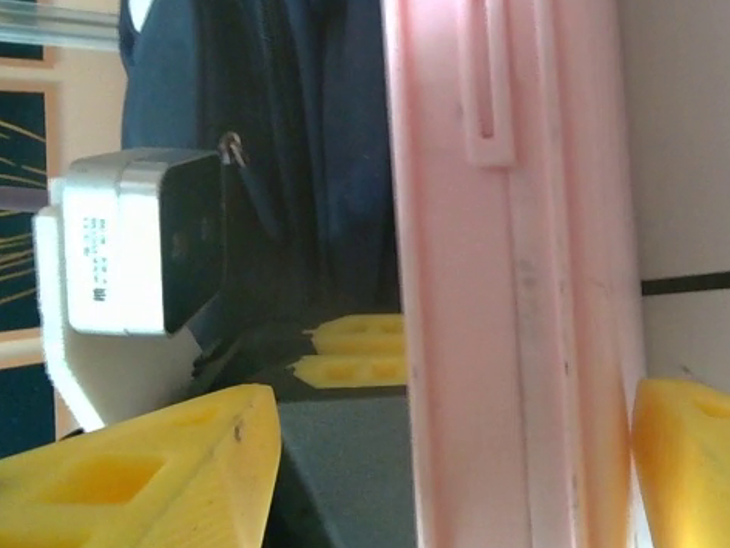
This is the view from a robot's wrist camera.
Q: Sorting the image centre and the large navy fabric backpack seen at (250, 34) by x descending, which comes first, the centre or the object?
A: The centre
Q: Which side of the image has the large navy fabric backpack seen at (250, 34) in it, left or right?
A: Left
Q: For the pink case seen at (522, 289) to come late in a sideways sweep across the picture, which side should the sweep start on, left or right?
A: Left
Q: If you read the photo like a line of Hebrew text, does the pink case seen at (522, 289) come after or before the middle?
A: Before
